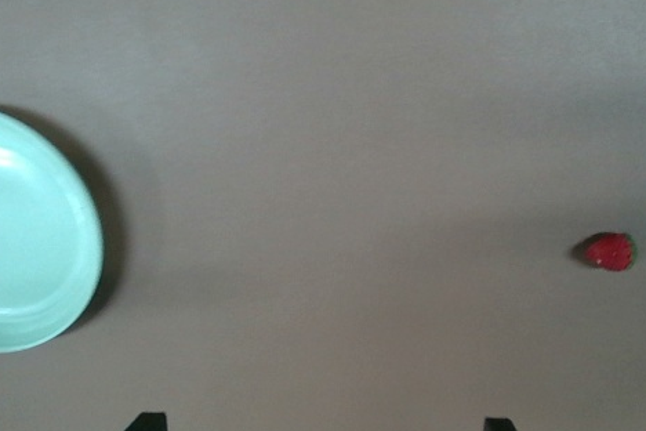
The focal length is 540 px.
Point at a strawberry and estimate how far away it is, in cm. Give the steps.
Location: (609, 252)
Endpoints: (610, 232), (610, 270)
Size in pixels = 270 − 232 = 38 px
Real size ≈ 2.9 cm
Distance from the camera = focal length × real size ÷ size in pixels = 540 × 2.9 ÷ 38 = 41.2 cm
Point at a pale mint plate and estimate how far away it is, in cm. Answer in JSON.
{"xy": [7, 228], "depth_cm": 42.9}
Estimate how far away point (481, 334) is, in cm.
45.5
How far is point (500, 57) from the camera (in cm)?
39.3
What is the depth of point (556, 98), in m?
0.401
